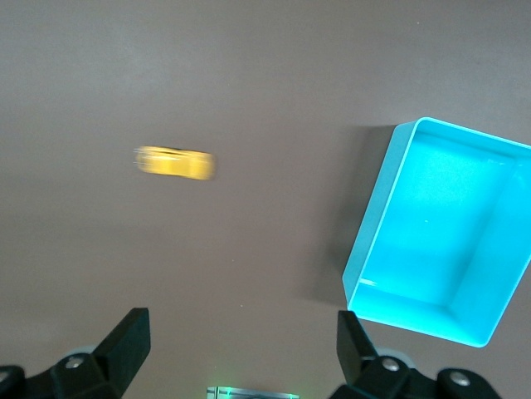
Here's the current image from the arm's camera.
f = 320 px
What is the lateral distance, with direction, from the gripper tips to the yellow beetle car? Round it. 5 in left.
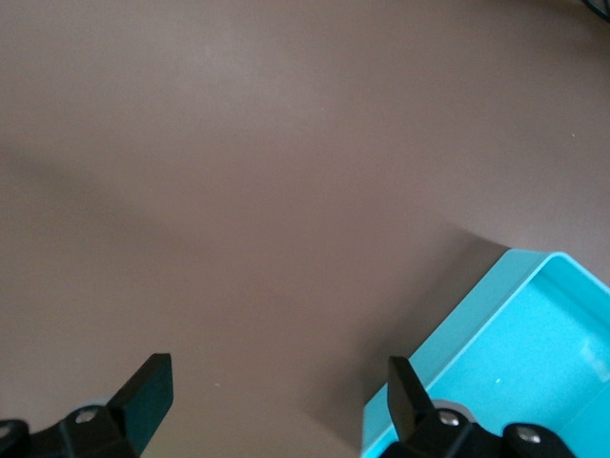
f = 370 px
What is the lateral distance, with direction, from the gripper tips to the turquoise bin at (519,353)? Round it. 11 in right.
